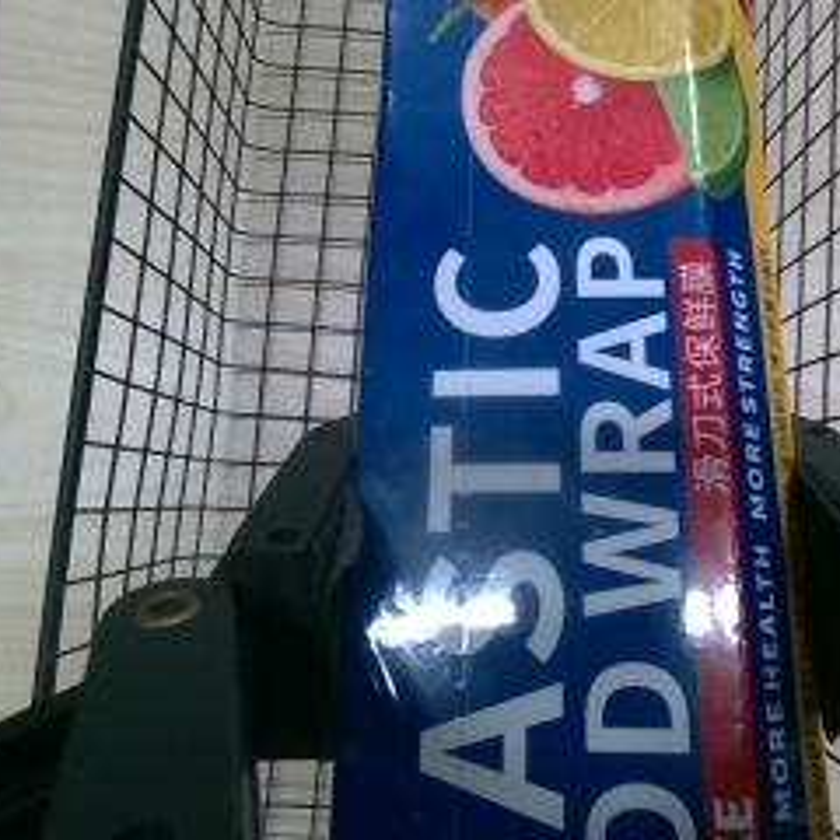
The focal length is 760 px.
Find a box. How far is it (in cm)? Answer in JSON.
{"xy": [572, 435], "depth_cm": 8.3}
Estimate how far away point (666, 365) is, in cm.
8.5
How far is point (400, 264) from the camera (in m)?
0.091
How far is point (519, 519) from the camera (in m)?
0.081
